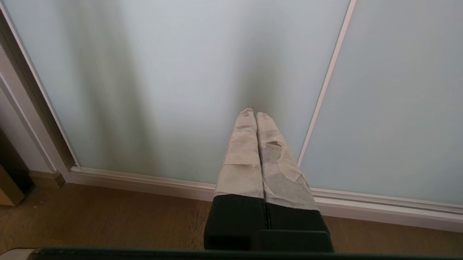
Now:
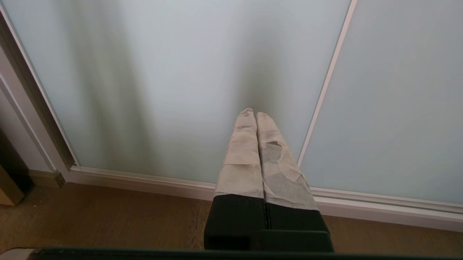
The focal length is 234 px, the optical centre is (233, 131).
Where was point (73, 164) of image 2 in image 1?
[74, 164]
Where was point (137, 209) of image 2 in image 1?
[138, 209]
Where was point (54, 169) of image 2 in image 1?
[54, 169]
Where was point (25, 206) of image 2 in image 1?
[26, 206]
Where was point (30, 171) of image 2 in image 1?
[30, 171]
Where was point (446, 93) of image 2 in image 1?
[445, 94]
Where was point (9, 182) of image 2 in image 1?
[9, 183]
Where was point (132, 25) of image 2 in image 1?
[133, 26]
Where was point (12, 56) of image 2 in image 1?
[14, 57]
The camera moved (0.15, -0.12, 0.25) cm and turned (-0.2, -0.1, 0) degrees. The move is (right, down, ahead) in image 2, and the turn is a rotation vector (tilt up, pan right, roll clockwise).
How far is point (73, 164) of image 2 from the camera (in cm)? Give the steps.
Match in image 1: (74, 164)
Lens distortion: small
Corrected for the turn = (74, 164) rotated by (0.2, 0.1, 0) degrees = (75, 163)
Parallax in x = 75 − 73 = 2 px, too small to triangulate
Depth ≈ 95.7 cm
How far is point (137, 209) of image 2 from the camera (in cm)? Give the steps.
Match in image 1: (138, 209)
Lens distortion: small
Corrected for the turn = (138, 209) rotated by (0.2, 0.1, 0) degrees = (139, 208)
Parallax in x = 139 − 137 = 2 px, too small to triangulate
Depth ≈ 89.3 cm
